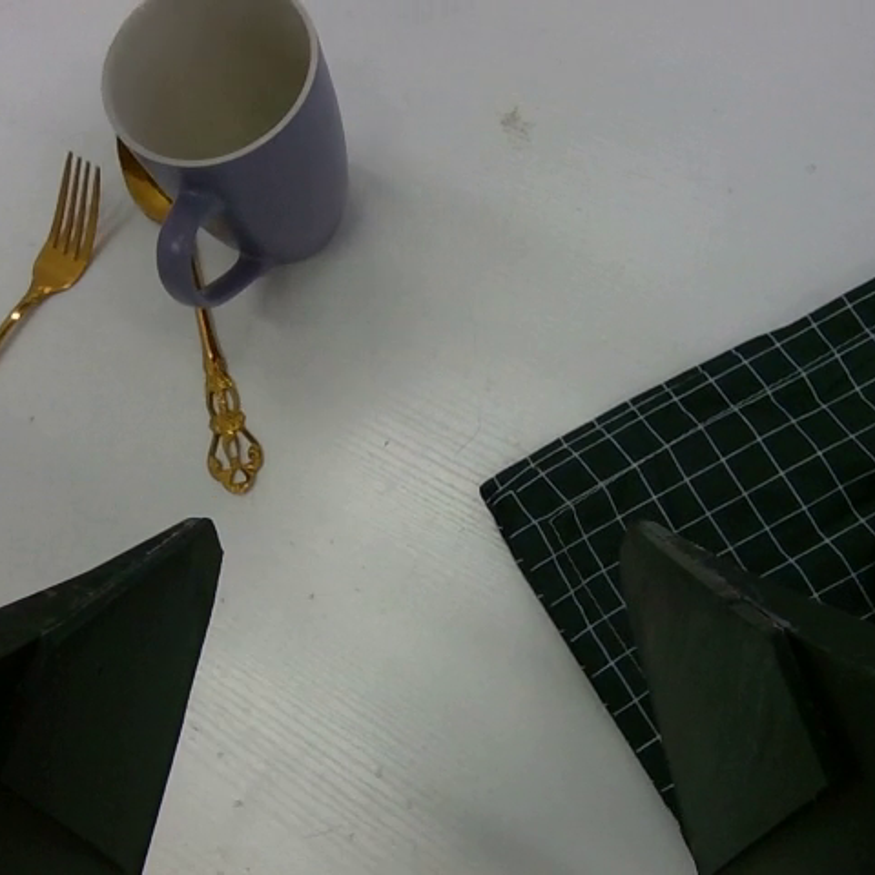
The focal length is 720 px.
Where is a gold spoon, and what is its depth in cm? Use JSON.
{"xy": [236, 454], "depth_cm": 32.8}
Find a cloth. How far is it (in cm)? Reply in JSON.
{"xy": [772, 454], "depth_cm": 29.8}
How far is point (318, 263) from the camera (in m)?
0.35
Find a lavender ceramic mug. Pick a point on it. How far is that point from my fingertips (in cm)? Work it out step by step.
Where the fingertips would meet: pixel (415, 535), depth: about 14.9 cm
Lavender ceramic mug: pixel (216, 86), depth: about 28.6 cm
Ahead = object depth - fingertip depth = 28.6 - 14.9 = 13.7 cm
Right of the fingertips: about -8.0 cm
Down from the fingertips: about -16.0 cm
Distance = sqrt(ahead^2 + right^2 + down^2) = sqrt(13.7^2 + (-8.0)^2 + (-16.0)^2) = 22.5 cm
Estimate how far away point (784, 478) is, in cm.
29.6
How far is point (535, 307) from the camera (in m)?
0.33
